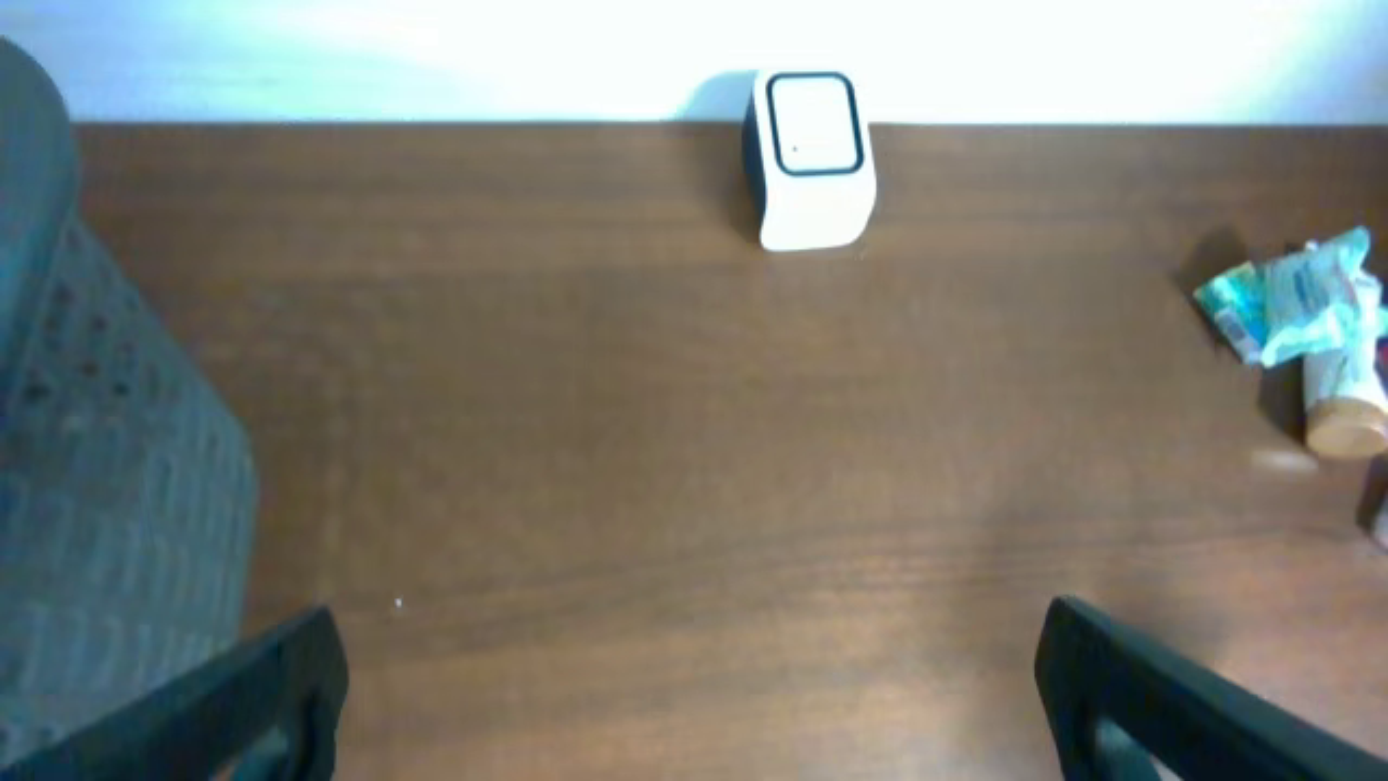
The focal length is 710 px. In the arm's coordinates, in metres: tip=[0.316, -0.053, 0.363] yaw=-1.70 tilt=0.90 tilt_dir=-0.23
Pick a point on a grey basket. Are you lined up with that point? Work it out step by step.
Grey basket: at (126, 474)
Going straight down, the gripper lands at: (611, 706)
Offset right in the picture ≈ -0.204 m
Offset up in the picture ≈ 0.078 m
Picture right, in the arm's axes = (cos(yaw), sin(yaw)) = (cos(-1.70), sin(-1.70)) = (-0.129, -0.992)
Picture up, in the arm's axes = (-sin(yaw), cos(yaw)) = (0.992, -0.129)
Move = offset right · picture right + offset up · picture up = -0.204 · (-0.129, -0.992) + 0.078 · (0.992, -0.129) = (0.104, 0.192) m
New position = tip + move = (0.316, -0.053) + (0.104, 0.192) = (0.420, 0.139) m
Length of the move = √(0.104² + 0.192²) = 0.218 m
Lined up (within 0.02 m)? 0.218 ≥ 0.02, so no
